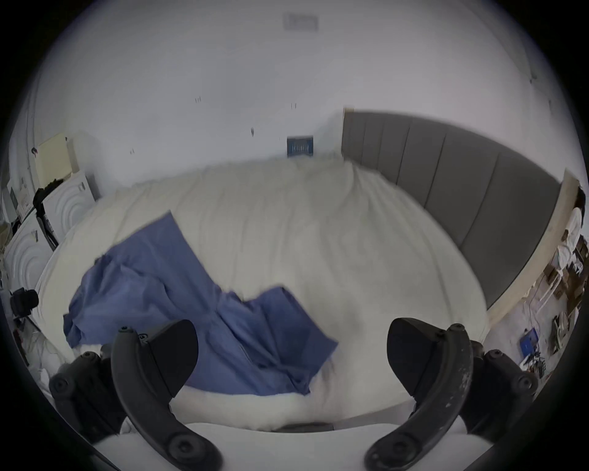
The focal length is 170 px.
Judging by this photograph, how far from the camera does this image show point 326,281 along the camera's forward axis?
0.321m

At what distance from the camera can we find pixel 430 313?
0.781ft

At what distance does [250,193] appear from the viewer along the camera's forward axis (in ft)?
1.931

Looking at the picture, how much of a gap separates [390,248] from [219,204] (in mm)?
524

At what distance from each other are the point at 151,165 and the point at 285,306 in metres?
1.389

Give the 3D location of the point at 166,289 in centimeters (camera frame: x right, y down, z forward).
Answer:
(-26.4, 11.0, 28.7)

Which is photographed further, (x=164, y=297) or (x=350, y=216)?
(x=350, y=216)

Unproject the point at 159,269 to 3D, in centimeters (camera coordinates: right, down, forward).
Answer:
(-31.8, 7.9, 32.7)

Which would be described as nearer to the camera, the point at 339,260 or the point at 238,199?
the point at 339,260

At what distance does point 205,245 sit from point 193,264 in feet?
0.218

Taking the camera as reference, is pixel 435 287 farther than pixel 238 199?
No

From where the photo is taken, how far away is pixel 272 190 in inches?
23.80

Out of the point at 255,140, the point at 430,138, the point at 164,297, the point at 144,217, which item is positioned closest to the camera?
the point at 164,297

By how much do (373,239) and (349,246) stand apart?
7.0 cm

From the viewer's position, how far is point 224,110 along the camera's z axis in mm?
849

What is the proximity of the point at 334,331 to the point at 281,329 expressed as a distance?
8.5cm

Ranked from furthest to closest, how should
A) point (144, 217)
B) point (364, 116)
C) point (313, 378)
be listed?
point (364, 116) → point (144, 217) → point (313, 378)

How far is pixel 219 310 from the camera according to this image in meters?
0.268

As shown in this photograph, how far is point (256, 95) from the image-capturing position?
827 millimetres

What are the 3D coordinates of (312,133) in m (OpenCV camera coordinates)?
(0.119, -0.684, 1.029)

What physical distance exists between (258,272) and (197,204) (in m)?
0.398

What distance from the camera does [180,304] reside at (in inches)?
9.92

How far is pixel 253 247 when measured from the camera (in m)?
0.392
